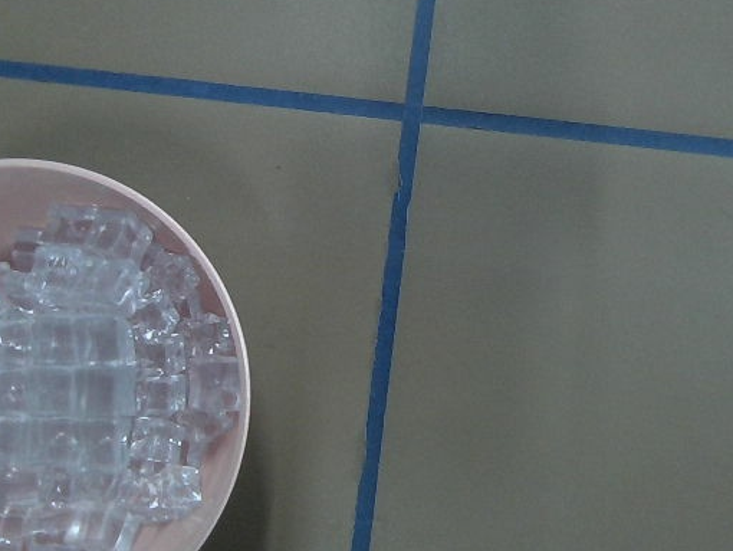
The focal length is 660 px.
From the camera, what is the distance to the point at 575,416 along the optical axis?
1.197 ft

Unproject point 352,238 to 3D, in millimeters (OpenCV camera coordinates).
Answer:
(-8, -21, 373)

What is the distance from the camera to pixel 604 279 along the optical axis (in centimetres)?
36.8

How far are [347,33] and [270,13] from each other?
4.5 cm

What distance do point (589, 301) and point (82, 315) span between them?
0.263 meters

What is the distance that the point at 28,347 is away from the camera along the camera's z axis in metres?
0.315

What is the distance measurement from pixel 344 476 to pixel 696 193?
252 mm

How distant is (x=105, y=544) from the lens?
0.318 meters

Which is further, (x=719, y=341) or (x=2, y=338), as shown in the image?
(x=719, y=341)

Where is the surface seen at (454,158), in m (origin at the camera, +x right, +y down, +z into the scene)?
(0.050, -0.066, 0.374)

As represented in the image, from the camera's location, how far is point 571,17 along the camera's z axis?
37.5 centimetres

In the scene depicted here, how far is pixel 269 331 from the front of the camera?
1.221 ft

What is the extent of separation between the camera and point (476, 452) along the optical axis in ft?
1.200

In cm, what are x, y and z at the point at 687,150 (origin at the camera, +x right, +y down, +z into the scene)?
(18.0, -7.0, 36.9)

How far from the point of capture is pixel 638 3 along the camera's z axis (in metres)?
0.374

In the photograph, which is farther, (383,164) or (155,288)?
(383,164)

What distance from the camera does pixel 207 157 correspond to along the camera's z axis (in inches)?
14.90

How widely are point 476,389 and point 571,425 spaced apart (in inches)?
2.19

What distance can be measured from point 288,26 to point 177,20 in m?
0.064

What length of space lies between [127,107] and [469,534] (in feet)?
1.006

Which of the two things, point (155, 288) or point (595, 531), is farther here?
point (595, 531)
